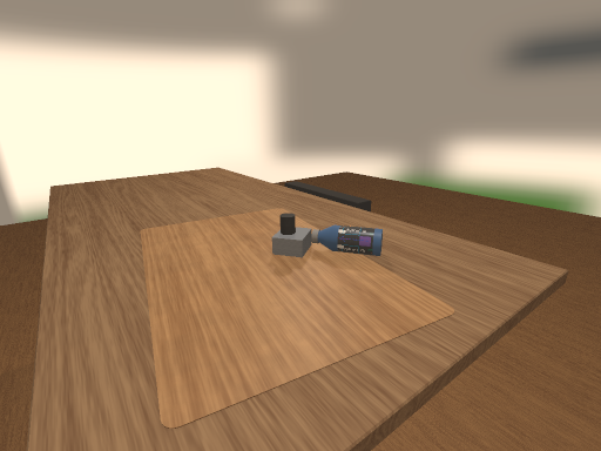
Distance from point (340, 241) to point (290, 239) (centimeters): 10.2
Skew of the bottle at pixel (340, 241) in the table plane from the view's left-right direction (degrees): 18
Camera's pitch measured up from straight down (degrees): 71
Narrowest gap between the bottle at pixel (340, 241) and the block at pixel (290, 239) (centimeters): 0.8
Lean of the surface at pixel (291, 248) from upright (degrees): 0
